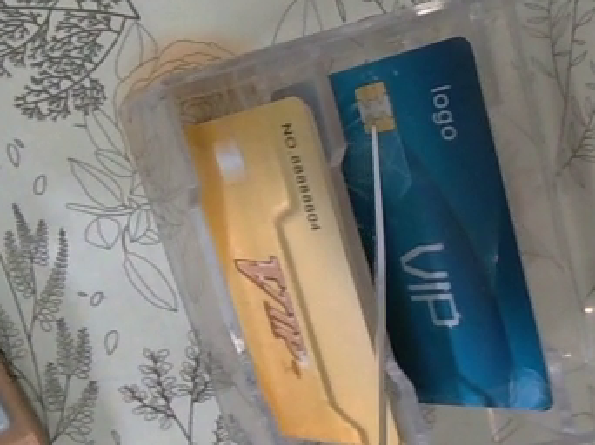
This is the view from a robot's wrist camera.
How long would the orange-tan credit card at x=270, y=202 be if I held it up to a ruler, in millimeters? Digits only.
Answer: 86
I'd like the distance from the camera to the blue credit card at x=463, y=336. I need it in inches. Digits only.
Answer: 6.4
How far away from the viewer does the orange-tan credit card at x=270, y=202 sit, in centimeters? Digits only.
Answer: 16.2
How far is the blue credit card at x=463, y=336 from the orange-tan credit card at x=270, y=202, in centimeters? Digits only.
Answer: 5.6
